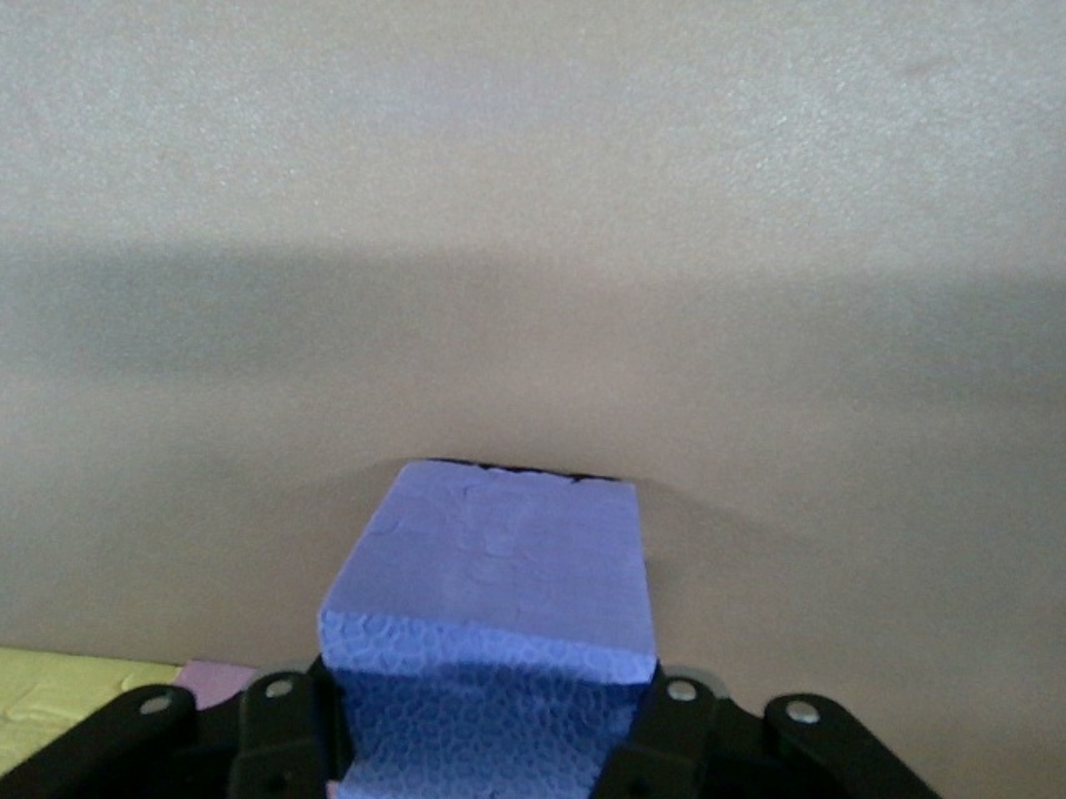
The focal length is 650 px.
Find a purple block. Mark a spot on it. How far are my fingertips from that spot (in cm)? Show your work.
Where the fingertips would meet: at (497, 650), depth ≈ 16.4 cm
Purple block: at (487, 636), depth ≈ 11.4 cm
Ahead = object depth - fingertip depth = 11.4 - 16.4 = -5.0 cm
Right of the fingertips ≈ 0.1 cm
Down from the fingertips ≈ -2.2 cm
Total distance = √(ahead² + right² + down²) = √((-5.0)² + 0.1² + (-2.2)²) = 5.5 cm
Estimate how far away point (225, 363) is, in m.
0.163
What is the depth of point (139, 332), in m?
0.162
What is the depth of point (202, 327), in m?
0.161
